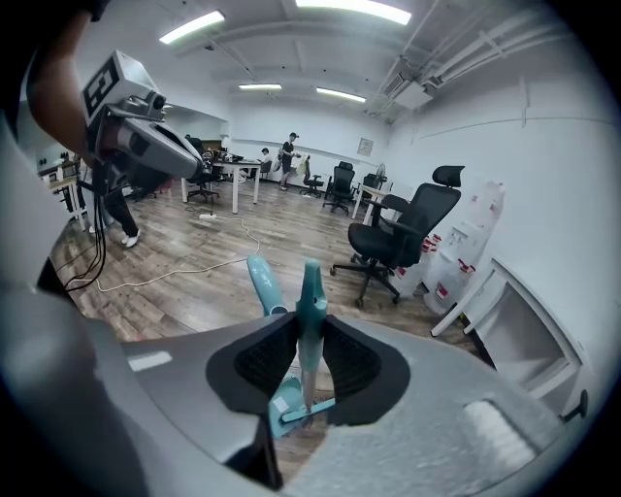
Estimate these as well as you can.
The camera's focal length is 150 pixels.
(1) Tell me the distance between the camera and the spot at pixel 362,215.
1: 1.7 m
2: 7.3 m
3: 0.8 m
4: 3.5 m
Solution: 4: 3.5 m
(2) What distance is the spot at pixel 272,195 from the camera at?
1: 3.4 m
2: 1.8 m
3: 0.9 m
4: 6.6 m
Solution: 1: 3.4 m
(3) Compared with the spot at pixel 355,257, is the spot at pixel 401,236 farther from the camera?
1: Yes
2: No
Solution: 2: No
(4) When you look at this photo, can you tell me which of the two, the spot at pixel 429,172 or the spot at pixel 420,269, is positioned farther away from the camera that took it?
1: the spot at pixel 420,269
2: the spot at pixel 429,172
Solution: 2: the spot at pixel 429,172
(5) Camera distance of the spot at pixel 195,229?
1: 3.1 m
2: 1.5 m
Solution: 2: 1.5 m
